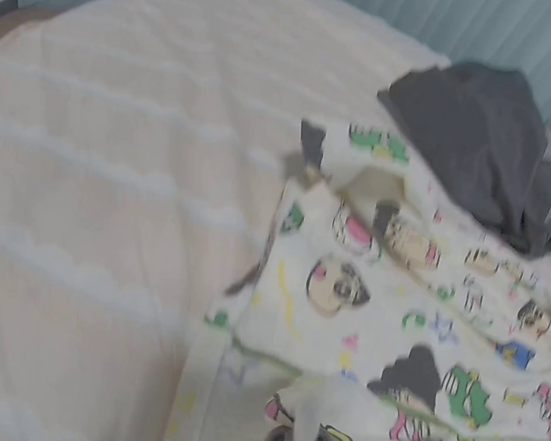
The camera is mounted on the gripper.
- Distance of point (86, 279) from camera < 30 cm?
(A) Yes
(B) No
- A
- how far point (516, 389) from point (406, 397)
(A) 5.6 cm
(B) 11.9 cm
- B
- Which object lies further away from the lens, point (406, 397) or point (221, 437)?
(A) point (221, 437)
(B) point (406, 397)
- B
- How far is point (425, 316) located from point (248, 144)?
(A) 42.0 cm
(B) 19.0 cm
(C) 28.2 cm
- B
- Depth of point (425, 316) from the viewer?
(A) 12.7 cm
(B) 17.9 cm
- B
- Could you work out the distance between point (495, 89) and point (86, 279)?
(A) 97.6 cm
(B) 46.7 cm
- B
- Tell me the depth offset from point (516, 389) to point (495, 89).
(A) 7.9 cm
(B) 15.7 cm
- B
- Does the gap between the lens and point (248, 144) exceed 35 cm?
(A) Yes
(B) No
- B
